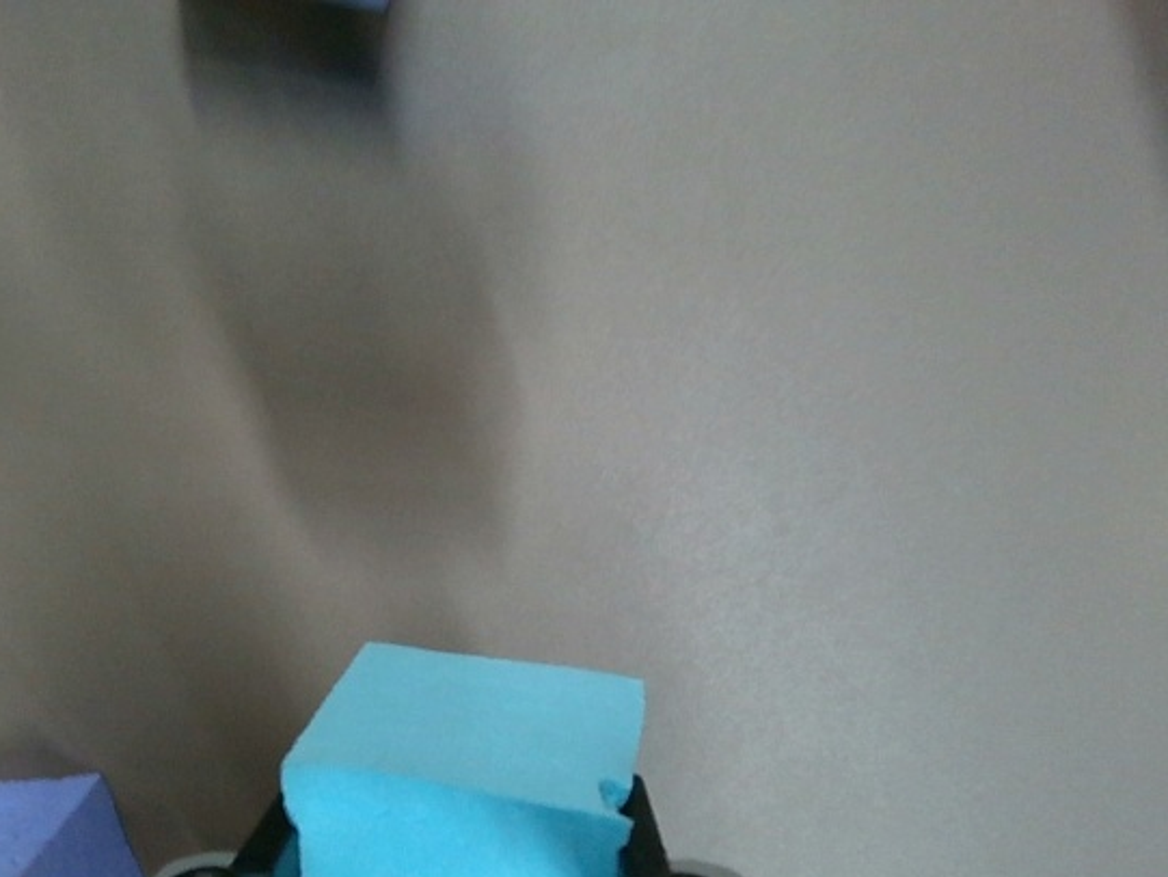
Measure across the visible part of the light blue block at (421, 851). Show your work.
Actual size: about 5.2 cm
Edges: (301, 837), (616, 875)
Apparent size = sqrt((616 - 301)^2 + (875 - 837)^2) = 317 px
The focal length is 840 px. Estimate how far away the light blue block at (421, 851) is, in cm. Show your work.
Distance = focal length * actual size / apparent size = 840 * 5.2 / 317 = 13.8 cm
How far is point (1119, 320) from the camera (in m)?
0.255
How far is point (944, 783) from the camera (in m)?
0.318
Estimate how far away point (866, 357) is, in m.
0.261
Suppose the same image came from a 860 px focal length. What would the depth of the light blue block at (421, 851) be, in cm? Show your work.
Distance = focal length * actual size / apparent size = 860 * 5.2 / 317 = 14.1 cm
